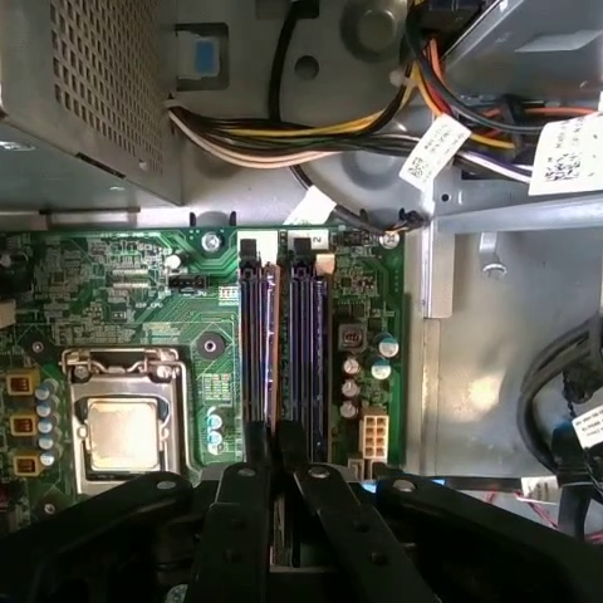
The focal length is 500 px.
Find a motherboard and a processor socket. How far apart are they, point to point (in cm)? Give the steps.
Motherboard: at (20, 373), depth ≈ 20.9 cm
Processor socket: at (126, 390), depth ≈ 21.0 cm
Offset in the image plane ≈ 4.5 cm
Depth offset = 21.0 − 20.9 = 0.1 cm
Total distance = √(offset in the image plane² + depth offset²) = √(4.5² + 0.1²) = 4.5 cm
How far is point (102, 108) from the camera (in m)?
0.105
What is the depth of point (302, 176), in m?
0.203
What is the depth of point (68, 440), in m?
0.216
